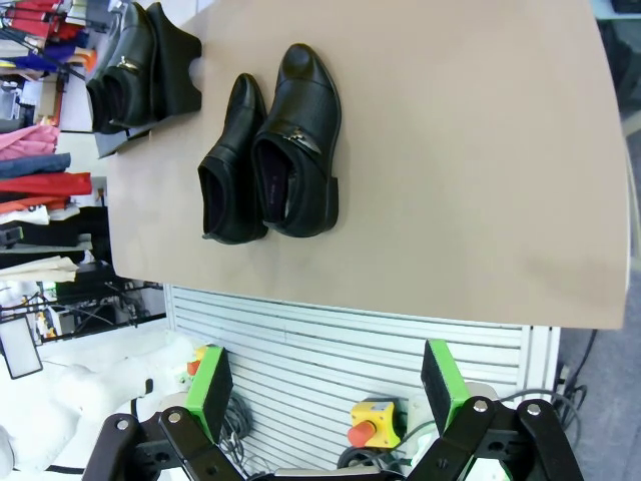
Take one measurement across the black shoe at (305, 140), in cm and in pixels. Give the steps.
True size ≈ 10.2 cm
Endpoints: (255, 139), (336, 141)
Apparent size = √((336 − 255)² + (141 − 139)²) = 81 px
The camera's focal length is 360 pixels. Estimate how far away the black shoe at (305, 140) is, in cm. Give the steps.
Distance from the camera = focal length × true size / apparent size = 360 × 10.2 / 81 = 45.3 cm
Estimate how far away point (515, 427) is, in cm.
8.6
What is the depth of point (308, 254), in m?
0.521
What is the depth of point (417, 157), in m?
0.408
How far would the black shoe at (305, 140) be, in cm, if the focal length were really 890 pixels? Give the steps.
Distance from the camera = focal length × true size / apparent size = 890 × 10.2 / 81 = 112.1 cm
